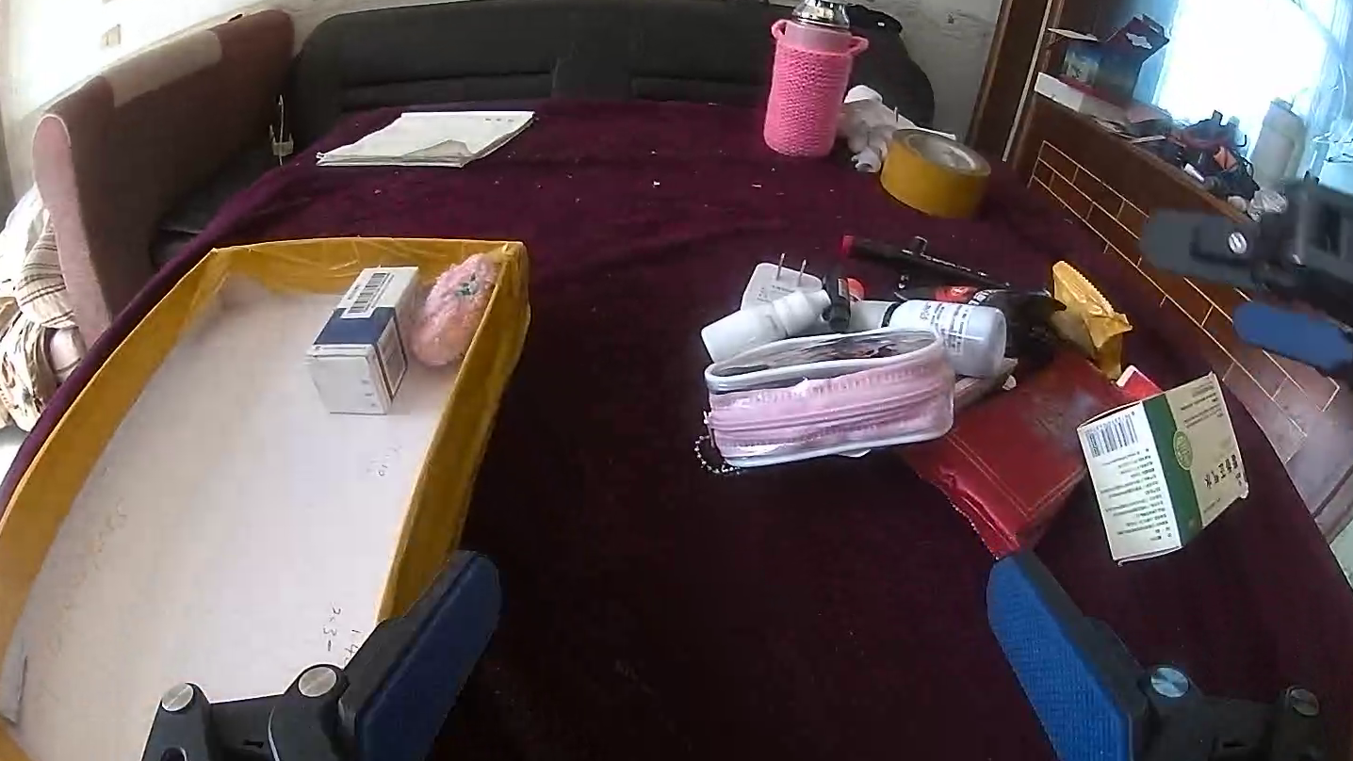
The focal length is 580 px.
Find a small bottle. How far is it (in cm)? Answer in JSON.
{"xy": [794, 315], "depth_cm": 27.5}
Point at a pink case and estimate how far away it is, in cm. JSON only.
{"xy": [837, 404], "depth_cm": 20.0}
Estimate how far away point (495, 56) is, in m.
1.202
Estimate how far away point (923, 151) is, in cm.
52.4
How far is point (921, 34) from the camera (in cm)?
152.0
